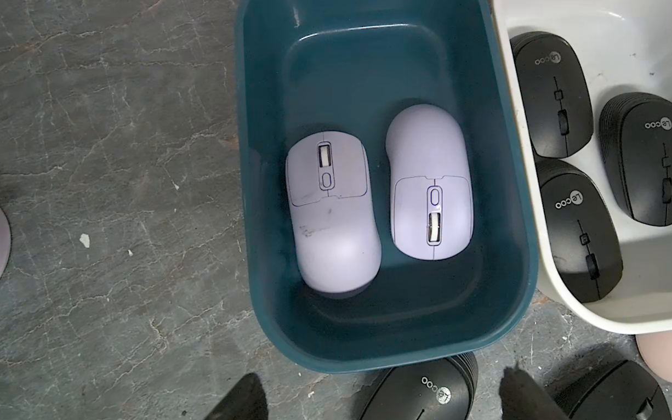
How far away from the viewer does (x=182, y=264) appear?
0.941 ft

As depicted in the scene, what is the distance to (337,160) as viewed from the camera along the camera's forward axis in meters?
0.255

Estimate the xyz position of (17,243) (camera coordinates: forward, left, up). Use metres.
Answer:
(0.301, 0.226, -0.022)

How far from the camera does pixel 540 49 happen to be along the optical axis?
0.252 metres

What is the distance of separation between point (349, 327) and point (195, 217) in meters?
0.137

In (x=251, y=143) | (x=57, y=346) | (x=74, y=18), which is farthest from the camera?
(x=74, y=18)

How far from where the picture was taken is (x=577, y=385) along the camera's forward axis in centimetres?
23.7

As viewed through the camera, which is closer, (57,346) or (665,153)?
(665,153)

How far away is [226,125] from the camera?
0.985 feet

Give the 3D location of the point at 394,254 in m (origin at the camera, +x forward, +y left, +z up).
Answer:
(0.270, -0.045, -0.030)

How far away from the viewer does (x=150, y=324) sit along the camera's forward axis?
0.927 feet

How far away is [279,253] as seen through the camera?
248 millimetres

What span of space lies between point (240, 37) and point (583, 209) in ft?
0.822

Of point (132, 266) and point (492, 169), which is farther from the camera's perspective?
point (132, 266)

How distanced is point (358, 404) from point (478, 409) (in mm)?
84

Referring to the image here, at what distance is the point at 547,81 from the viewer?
25.0 cm

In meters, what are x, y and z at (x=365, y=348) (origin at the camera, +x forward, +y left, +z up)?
(0.223, -0.019, -0.077)

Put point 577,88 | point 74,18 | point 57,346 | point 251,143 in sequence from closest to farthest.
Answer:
1. point 251,143
2. point 577,88
3. point 57,346
4. point 74,18

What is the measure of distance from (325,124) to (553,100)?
173mm

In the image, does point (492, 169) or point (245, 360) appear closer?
point (492, 169)

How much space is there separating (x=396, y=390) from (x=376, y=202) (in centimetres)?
12.0

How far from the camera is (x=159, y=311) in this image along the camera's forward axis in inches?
11.15

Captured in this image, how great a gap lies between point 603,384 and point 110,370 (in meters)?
0.331
